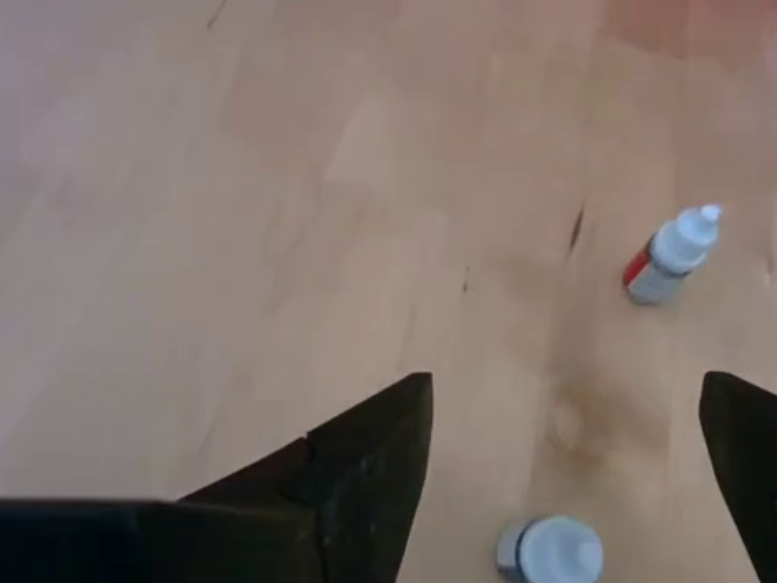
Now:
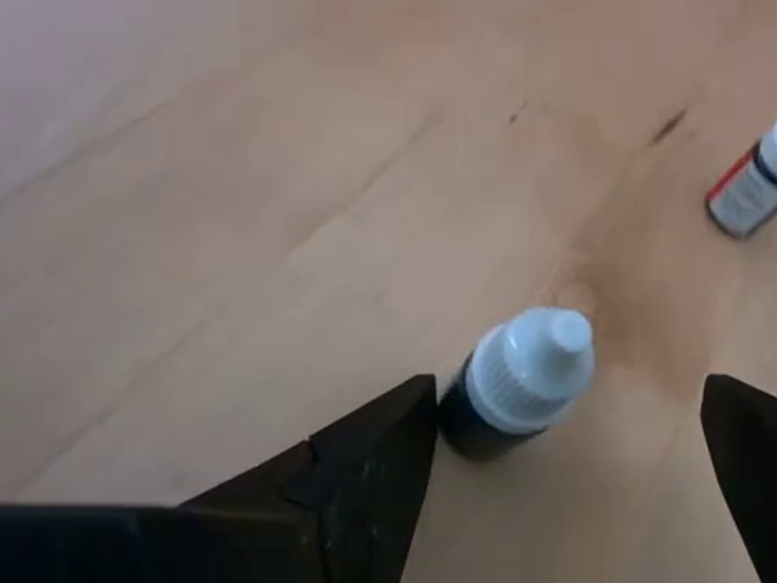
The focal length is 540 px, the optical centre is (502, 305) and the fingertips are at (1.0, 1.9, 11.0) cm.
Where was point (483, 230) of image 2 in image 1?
[484, 395]
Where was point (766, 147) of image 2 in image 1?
[657, 254]
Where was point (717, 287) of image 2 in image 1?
[654, 354]
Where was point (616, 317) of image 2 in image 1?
[596, 415]
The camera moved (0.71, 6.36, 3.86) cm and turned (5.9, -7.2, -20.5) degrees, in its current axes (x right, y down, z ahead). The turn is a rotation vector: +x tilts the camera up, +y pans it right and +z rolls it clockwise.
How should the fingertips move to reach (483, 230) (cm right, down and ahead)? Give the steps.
Match in image 1: (484, 395)
Lens distortion: small
With the camera's turn undone = (484, 395) rotated by (-5.9, 7.2, 20.5) degrees = (510, 452)
Parallax in y = 452 - 230 = 222 px
Pixels from centre = 452 - 305 = 147 px
Depth = (focal length × move down - pixels from centre × move ahead) / parallax = (540 × 6.36 - 147 × 3.86) / 222 = (3434.4 - 567.42) / 222 = 2866.98 / 222 = 12.9 cm
Right of the camera = (x - centre x) × depth / focal length = (483 - 502) × 12.9 / 540 = -0.5 cm
Down from the camera = (y - centre y) × depth / focal length = (230 - 305) × 12.9 / 540 = -1.8 cm
From the fingertips = (right, down, depth) - fingertips = (-0.5, -1.8, 12.9) - (1.0, 1.9, 11.0) = (-1.5, -3.7, 1.9) cm
Between the fingers? no
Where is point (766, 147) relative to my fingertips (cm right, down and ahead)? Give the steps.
Match in image 1: (657, 254)
Lens distortion: small
With the camera's turn undone = (657, 254) rotated by (-5.9, 7.2, 20.5) degrees = (731, 380)
Parallax in y = 380 - 147 = 233 px
Pixels from centre = 380 - 305 = 75 px
Depth = (focal length × move down - pixels from centre × move ahead) / parallax = (540 × 6.36 - 75 × 3.86) / 233 = (3434.4 - 289.5) / 233 = 3144.9 / 233 = 13.5 cm
Right of the camera = (x - centre x) × depth / focal length = (766 - 502) × 13.5 / 540 = 6.6 cm
Down from the camera = (y - centre y) × depth / focal length = (147 - 305) × 13.5 / 540 = -4.0 cm
From the fingertips = (right, down, depth) - fingertips = (6.6, -4.0, 13.5) - (1.0, 1.9, 11.0) = (5.6, -5.9, 2.5) cm
Between the fingers? no
